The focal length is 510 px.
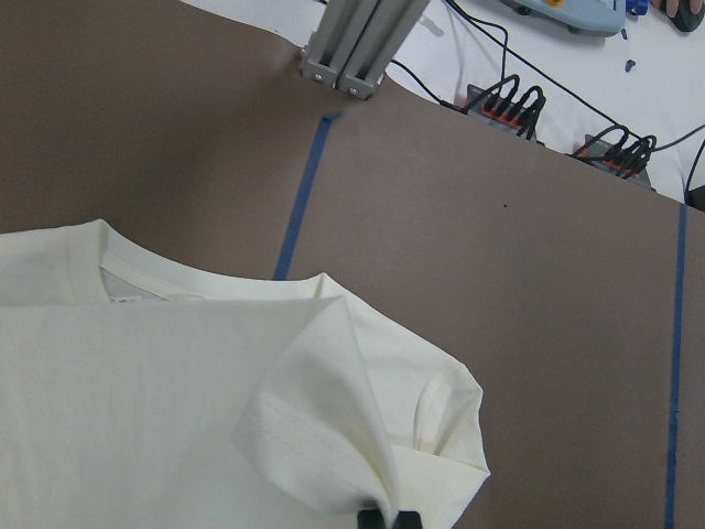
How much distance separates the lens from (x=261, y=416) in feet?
0.609

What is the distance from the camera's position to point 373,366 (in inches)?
15.95

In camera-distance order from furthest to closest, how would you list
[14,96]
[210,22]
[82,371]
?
[210,22]
[14,96]
[82,371]

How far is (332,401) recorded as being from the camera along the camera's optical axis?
0.184 metres

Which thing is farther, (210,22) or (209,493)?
(210,22)

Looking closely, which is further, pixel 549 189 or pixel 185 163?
pixel 549 189

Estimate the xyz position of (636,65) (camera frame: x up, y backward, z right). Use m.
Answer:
(0.283, -0.716, 0.397)

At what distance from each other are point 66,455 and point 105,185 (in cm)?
19.3

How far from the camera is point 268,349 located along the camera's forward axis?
0.954 ft

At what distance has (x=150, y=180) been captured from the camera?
385mm

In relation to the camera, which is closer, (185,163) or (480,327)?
(185,163)

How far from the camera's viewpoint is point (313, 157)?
431 mm

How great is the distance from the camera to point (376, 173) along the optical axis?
0.447m

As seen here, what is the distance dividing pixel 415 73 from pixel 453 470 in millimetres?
417

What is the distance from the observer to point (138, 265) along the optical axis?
0.368 metres

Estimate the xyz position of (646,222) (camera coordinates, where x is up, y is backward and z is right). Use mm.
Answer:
(47, -534, 306)

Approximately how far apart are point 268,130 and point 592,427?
1.252 ft

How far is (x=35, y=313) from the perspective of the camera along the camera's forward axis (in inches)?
11.82

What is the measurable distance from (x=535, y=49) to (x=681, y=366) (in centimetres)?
41.9

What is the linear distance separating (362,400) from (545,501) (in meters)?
0.323

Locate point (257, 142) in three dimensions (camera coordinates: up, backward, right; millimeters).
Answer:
(102, -419, -78)

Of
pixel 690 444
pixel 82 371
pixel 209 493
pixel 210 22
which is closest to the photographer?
pixel 209 493

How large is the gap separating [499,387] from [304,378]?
0.286 meters
